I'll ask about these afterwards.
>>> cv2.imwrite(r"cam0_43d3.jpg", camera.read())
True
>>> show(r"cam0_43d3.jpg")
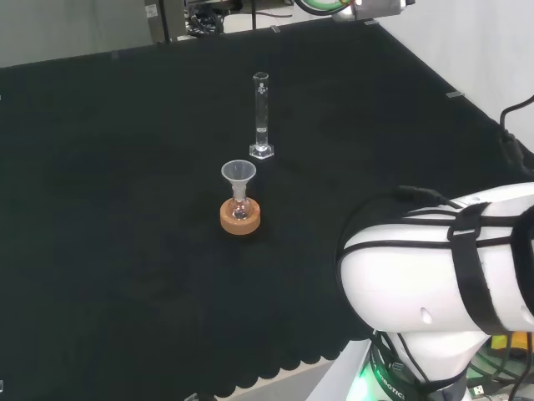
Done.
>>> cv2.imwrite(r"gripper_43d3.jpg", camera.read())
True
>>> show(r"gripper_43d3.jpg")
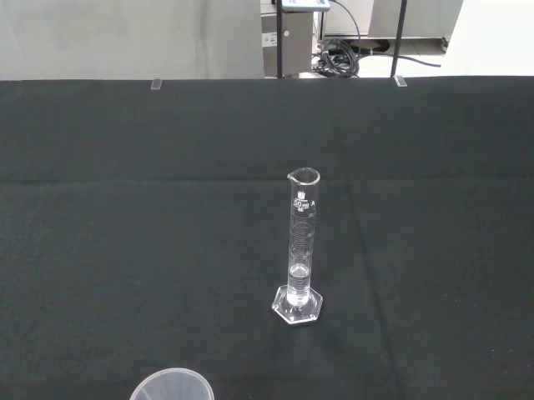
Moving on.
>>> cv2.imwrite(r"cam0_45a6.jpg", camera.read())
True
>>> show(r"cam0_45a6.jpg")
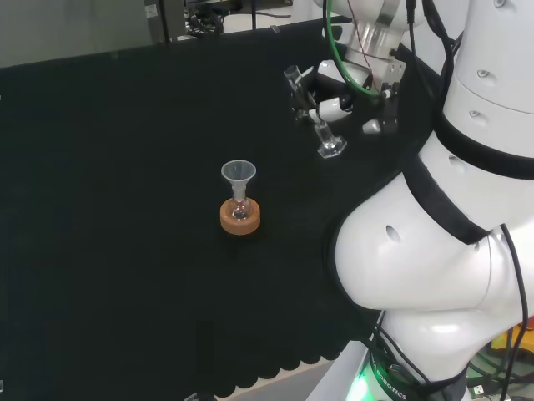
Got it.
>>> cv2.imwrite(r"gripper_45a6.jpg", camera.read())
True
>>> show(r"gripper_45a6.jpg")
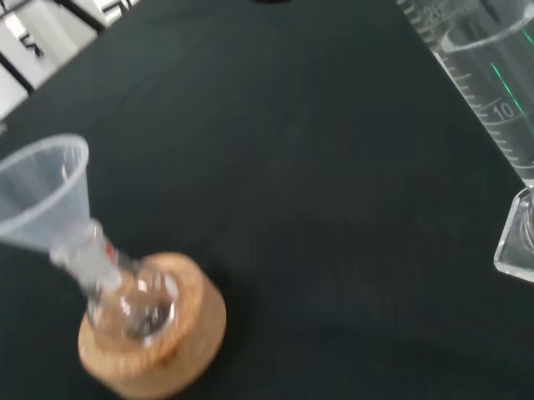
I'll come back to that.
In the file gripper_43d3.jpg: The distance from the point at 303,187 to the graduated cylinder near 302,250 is 8.7 cm.
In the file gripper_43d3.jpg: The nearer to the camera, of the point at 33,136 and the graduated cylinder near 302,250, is the graduated cylinder near 302,250.
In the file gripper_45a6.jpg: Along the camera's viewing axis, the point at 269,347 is 27.1 cm out.
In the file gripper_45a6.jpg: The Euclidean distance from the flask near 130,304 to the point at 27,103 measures 54.6 cm.
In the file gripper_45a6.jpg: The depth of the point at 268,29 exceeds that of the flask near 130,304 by 31.7 cm.
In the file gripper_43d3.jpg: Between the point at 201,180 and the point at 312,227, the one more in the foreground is the point at 312,227.
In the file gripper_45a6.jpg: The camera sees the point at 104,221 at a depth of 41.6 cm.
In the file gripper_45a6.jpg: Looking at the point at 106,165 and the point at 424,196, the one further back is the point at 106,165.
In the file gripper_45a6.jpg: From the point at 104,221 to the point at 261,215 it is 14.5 cm.
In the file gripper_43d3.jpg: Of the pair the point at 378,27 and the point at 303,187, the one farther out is the point at 378,27.
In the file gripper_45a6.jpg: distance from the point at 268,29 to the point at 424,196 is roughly 33.4 cm
